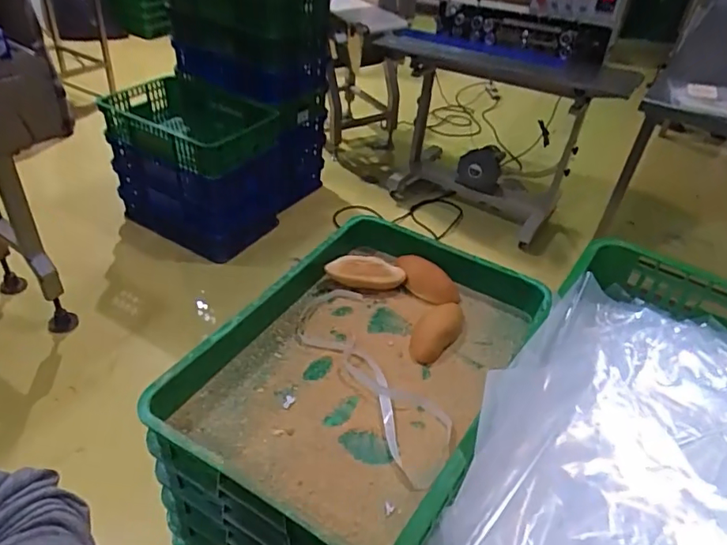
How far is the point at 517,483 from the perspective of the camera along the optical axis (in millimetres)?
535

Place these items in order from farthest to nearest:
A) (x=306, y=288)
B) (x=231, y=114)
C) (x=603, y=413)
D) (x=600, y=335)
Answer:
(x=231, y=114), (x=306, y=288), (x=600, y=335), (x=603, y=413)

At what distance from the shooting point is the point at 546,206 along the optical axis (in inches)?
107.84

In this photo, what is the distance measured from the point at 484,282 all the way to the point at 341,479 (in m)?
0.501

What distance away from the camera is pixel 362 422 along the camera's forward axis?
2.638ft

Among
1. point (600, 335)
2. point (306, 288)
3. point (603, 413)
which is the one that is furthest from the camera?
point (306, 288)

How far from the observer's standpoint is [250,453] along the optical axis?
0.745 metres

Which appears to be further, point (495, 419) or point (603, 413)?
point (603, 413)

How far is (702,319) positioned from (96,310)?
6.167 feet

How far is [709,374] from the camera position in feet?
2.055

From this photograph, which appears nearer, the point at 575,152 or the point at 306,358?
the point at 306,358

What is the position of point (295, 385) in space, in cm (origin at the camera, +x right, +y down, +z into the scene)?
(-10.8, 18.0, 84.8)

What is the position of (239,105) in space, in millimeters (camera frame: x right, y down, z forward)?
(-507, -685, 2192)

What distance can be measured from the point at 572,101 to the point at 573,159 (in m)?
0.430

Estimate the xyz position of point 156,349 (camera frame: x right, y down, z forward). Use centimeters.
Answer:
(-74.5, 27.7, 192.1)

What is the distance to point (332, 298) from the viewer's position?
1.020m

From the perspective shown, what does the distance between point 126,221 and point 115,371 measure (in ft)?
2.249

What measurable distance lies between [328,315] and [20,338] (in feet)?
4.816

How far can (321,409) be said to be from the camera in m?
0.817

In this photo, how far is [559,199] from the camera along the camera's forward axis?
266.9cm

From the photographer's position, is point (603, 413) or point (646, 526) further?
point (603, 413)

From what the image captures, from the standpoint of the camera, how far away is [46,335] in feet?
6.133

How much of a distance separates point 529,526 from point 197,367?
604 mm
